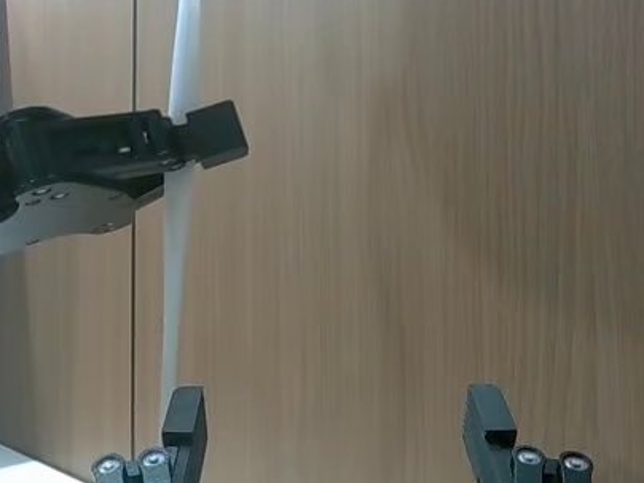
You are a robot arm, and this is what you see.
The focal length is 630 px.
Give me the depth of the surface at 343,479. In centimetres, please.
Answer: 43.4 cm
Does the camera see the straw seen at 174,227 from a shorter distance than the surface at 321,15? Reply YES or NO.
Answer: YES
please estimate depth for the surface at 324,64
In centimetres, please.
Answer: 45.6 cm
